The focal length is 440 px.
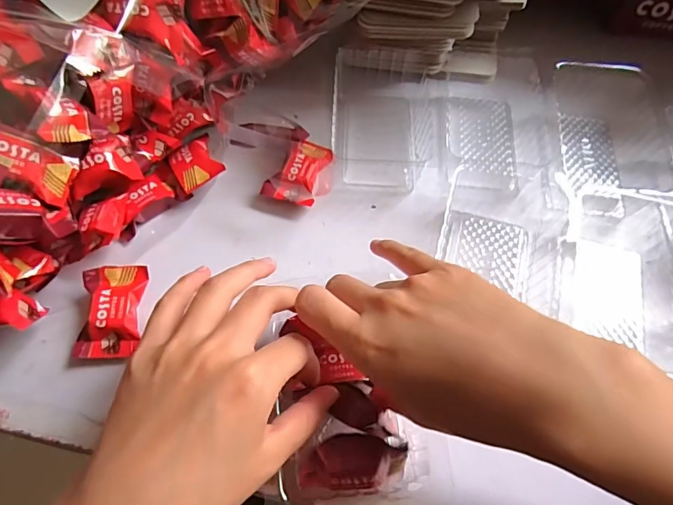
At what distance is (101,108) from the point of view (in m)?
0.253

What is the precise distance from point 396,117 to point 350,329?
0.732 feet

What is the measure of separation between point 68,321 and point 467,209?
11.35 inches

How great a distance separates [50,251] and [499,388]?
26.5cm

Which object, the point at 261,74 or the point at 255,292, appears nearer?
the point at 255,292

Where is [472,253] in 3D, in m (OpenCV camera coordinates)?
(0.093, 0.001, 0.300)

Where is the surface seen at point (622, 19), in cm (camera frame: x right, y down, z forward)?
(26.2, -21.3, 40.1)

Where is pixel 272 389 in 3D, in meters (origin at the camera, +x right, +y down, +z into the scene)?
(-0.028, 0.059, 0.189)

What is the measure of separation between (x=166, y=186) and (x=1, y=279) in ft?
0.397

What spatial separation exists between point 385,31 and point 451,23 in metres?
0.049

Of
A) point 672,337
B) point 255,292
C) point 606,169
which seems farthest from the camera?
point 606,169

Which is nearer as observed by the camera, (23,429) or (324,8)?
(23,429)

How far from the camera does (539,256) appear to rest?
314 millimetres

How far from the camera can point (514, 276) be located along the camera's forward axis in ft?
0.969

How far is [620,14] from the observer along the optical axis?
0.397 meters

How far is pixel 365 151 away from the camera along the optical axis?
0.350 metres

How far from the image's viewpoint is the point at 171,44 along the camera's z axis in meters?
0.261

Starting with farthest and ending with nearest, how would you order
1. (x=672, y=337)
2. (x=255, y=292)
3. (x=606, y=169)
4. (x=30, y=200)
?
(x=606, y=169)
(x=672, y=337)
(x=30, y=200)
(x=255, y=292)

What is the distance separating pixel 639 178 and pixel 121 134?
1.219 feet

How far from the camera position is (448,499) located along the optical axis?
0.247 m

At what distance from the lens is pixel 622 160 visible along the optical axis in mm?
341

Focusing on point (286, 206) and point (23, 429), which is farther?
point (286, 206)

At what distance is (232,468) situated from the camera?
0.178 metres
